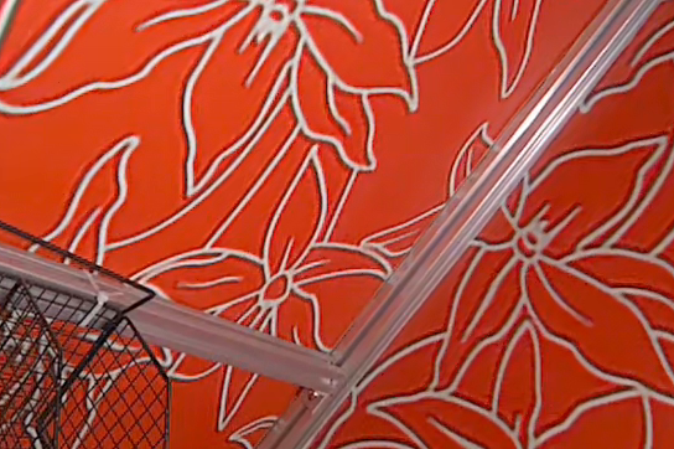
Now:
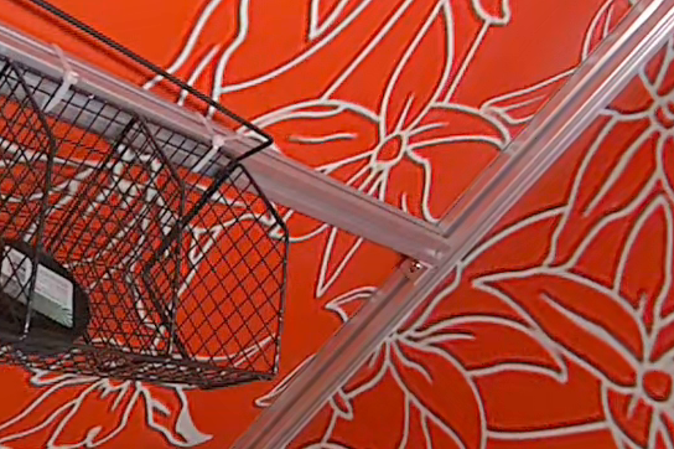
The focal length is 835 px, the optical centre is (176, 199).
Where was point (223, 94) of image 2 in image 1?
[108, 251]
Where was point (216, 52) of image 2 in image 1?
[98, 214]
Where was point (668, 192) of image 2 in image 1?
[533, 317]
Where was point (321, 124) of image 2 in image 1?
[207, 271]
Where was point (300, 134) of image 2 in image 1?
[187, 281]
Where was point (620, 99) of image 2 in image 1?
[487, 231]
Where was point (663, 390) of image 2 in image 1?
out of view
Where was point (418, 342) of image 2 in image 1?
out of view
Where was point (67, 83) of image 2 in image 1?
out of view
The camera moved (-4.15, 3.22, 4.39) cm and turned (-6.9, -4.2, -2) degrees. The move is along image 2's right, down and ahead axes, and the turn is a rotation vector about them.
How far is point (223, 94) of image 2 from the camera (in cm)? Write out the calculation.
In image 1: (108, 251)
Lens distortion: small, but non-square pixels can throw off triangulation
Depth by eye: about 65.2 cm
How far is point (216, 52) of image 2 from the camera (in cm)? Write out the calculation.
In image 1: (98, 214)
Lens distortion: small, but non-square pixels can throw off triangulation
Depth by eye: about 62.1 cm
